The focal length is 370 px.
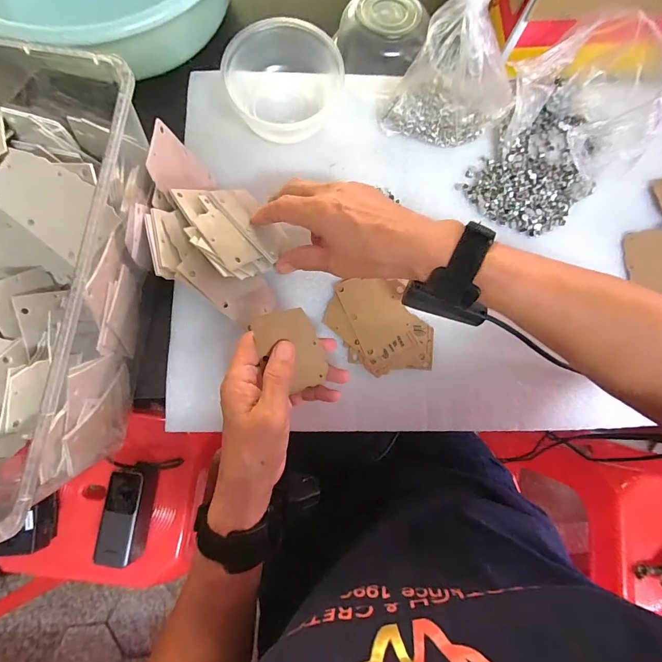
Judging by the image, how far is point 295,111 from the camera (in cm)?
39.3

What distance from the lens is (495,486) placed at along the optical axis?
423 millimetres

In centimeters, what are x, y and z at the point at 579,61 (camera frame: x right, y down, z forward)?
(23.8, -25.8, 36.1)

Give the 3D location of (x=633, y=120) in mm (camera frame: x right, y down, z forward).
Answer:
(264, -183, 328)

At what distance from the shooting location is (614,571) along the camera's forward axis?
2.013 ft

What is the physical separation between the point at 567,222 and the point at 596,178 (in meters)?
0.050

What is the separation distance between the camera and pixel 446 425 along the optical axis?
347mm

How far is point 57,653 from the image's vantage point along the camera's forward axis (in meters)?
0.947

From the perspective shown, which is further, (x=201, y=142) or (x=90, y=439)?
(x=201, y=142)

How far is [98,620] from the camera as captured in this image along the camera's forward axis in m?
0.957

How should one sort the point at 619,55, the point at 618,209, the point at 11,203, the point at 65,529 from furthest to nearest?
the point at 65,529
the point at 618,209
the point at 619,55
the point at 11,203

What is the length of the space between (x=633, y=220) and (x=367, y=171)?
281 mm

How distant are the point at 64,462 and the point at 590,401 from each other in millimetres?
455

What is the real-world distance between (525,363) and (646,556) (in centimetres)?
51.5

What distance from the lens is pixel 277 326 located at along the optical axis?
301 mm

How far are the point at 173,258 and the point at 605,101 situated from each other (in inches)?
17.29

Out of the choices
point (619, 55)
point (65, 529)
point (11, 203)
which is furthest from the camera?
point (65, 529)

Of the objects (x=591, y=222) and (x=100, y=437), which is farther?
(x=591, y=222)

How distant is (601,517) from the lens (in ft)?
2.126

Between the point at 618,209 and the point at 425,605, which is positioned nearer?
the point at 425,605

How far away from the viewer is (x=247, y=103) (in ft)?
1.230

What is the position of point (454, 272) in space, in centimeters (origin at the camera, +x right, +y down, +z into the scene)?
(8.6, -4.0, 25.9)

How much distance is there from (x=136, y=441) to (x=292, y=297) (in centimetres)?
44.1
